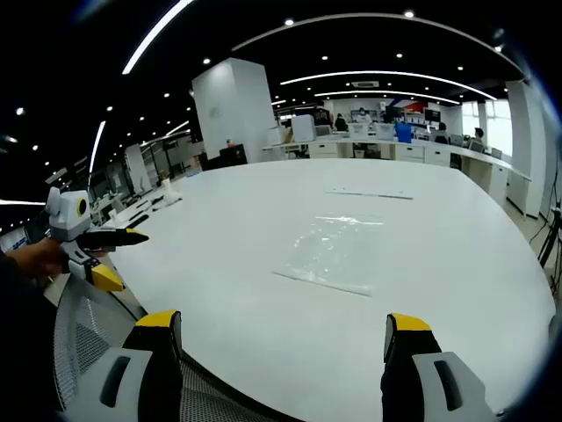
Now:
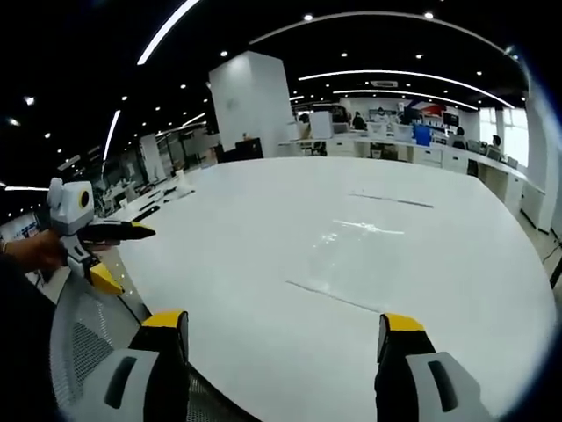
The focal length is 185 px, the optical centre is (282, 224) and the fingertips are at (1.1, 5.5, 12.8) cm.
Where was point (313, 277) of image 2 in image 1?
[299, 267]
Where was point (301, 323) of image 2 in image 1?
[290, 310]
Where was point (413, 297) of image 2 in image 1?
[397, 281]
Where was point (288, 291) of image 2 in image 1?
[276, 282]
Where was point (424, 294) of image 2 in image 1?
[408, 278]
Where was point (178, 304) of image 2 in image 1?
[173, 304]
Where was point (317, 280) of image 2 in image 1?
[302, 270]
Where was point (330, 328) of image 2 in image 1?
[318, 312]
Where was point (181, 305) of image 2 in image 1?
[174, 305]
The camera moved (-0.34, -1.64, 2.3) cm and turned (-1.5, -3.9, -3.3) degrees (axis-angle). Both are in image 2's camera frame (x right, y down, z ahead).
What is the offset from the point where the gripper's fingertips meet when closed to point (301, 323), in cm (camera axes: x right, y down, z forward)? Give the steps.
In image 1: (290, 310)
Lens distortion: too large to triangulate
Depth by eye ~ 21.8 cm
Right of the camera ~ 2.6 cm
Down from the camera ~ 13.0 cm
From the fingertips = (right, down, depth) - fingertips = (2.6, 13.0, 21.8) - (1.1, 5.5, 12.8) = (1.5, 7.5, 9.0) cm
Between the fingers? no
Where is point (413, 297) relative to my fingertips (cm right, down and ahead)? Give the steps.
In image 1: (397, 281)
Lens distortion: too large to triangulate
Depth by eye ~ 20.8 cm
Right of the camera ~ 19.4 cm
Down from the camera ~ 10.7 cm
From the fingertips = (right, down, depth) - fingertips = (19.4, 10.7, 20.8) - (1.1, 5.5, 12.8) = (18.3, 5.2, 8.0) cm
Between the fingers? no
